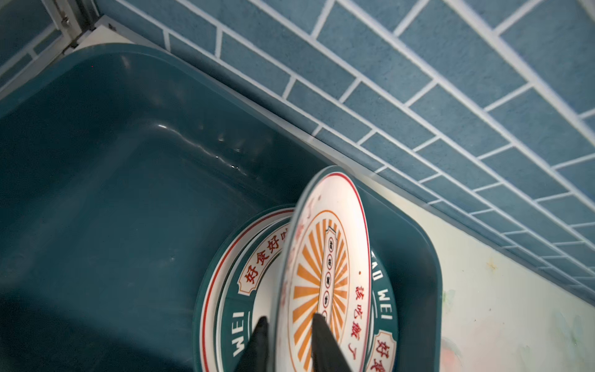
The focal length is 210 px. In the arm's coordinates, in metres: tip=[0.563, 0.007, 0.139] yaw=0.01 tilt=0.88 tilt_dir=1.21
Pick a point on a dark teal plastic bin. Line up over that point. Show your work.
Dark teal plastic bin: at (112, 193)
Spot straight below the gripper: (284, 322)
Error right in the picture ≈ -0.114 m
Error up in the picture ≈ 0.085 m
Picture right, in the arm's axes = (cos(yaw), sin(yaw)) = (cos(0.01), sin(0.01)) = (1.000, 0.010)
Picture up, in the arm's axes = (-sin(yaw), cos(yaw)) = (-0.010, 1.000)
Move = error right × picture right + error up × picture up = -0.114 × (1.000, 0.010) + 0.085 × (-0.010, 1.000) = (-0.115, 0.084) m
Goal = tip + move = (0.563, 0.007) + (-0.115, 0.084) = (0.448, 0.091) m
Length of the move = √((-0.115)² + 0.084²) = 0.142 m
Already lined up (within 0.02 m)? 0.142 ≥ 0.02, so no
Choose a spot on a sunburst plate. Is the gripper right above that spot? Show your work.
Sunburst plate: at (324, 257)
Spot straight below the gripper: (284, 322)
Error right in the picture ≈ 0.040 m
Error up in the picture ≈ 0.031 m
Picture right, in the arm's axes = (cos(yaw), sin(yaw)) = (cos(0.01), sin(0.01)) = (1.000, 0.010)
Picture up, in the arm's axes = (-sin(yaw), cos(yaw)) = (-0.010, 1.000)
Move = error right × picture right + error up × picture up = 0.040 × (1.000, 0.010) + 0.031 × (-0.010, 1.000) = (0.040, 0.031) m
Goal = tip + move = (0.563, 0.007) + (0.040, 0.031) = (0.603, 0.038) m
Length of the move = √(0.040² + 0.031²) = 0.051 m
Lined up (within 0.02 m)? 0.051 ≥ 0.02, so no
